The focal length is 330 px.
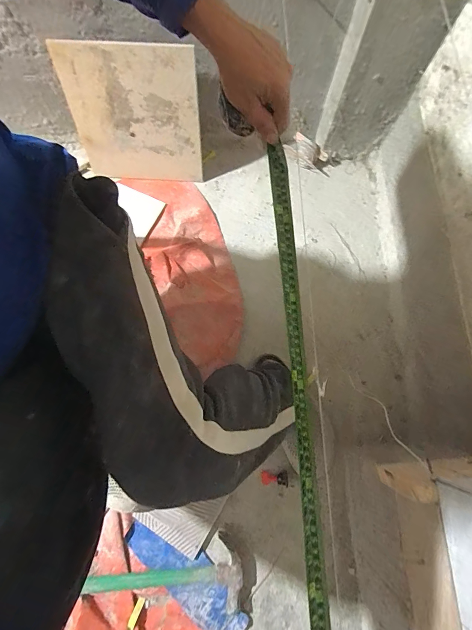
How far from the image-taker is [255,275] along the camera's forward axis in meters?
0.843

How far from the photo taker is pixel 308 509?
1.099 ft

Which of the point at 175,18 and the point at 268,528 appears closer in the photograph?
the point at 175,18

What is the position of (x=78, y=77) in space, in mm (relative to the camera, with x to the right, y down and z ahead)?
(-345, -520, 710)

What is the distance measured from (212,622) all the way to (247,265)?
2.457 feet

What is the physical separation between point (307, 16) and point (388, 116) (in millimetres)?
289

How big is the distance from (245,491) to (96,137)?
910 mm

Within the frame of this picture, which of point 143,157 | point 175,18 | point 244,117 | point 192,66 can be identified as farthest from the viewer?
point 143,157

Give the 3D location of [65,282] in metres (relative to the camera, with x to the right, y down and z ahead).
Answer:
(-0.202, -0.039, 0.385)

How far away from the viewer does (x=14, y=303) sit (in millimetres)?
352

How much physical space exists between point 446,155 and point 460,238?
168 mm

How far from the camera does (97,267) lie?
1.303ft

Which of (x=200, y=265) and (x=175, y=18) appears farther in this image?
(x=200, y=265)

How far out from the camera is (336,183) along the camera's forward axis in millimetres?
926

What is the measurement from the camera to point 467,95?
1.800 ft

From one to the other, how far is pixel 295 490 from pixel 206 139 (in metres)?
0.912

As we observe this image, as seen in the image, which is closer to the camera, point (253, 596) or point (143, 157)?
point (253, 596)

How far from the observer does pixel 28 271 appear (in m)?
0.363

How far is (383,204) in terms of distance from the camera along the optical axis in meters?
0.871

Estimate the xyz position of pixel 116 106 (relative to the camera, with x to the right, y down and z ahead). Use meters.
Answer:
(-0.278, -0.485, 0.758)

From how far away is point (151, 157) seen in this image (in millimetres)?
851

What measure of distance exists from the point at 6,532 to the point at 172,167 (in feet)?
2.681

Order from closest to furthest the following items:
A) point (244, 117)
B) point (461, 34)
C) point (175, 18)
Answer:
1. point (175, 18)
2. point (244, 117)
3. point (461, 34)
